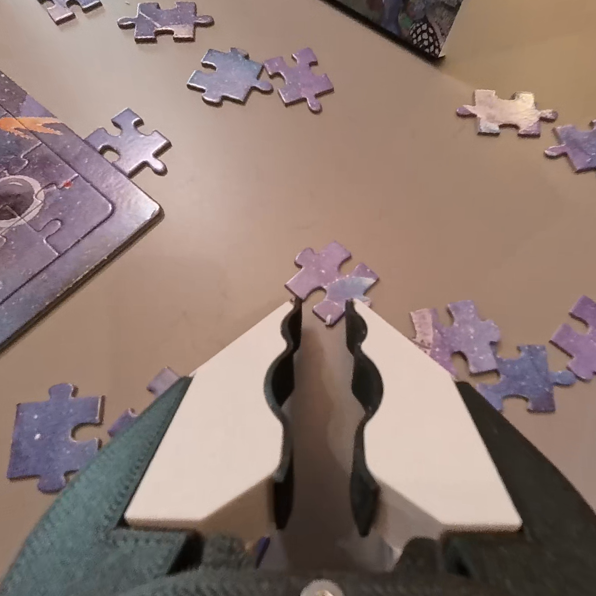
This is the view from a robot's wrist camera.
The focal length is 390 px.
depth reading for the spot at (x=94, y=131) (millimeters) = 206
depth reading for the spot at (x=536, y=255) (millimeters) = 168
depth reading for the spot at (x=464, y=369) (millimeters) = 151
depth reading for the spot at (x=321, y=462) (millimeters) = 138
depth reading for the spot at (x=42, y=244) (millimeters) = 181
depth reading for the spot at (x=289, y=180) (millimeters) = 190
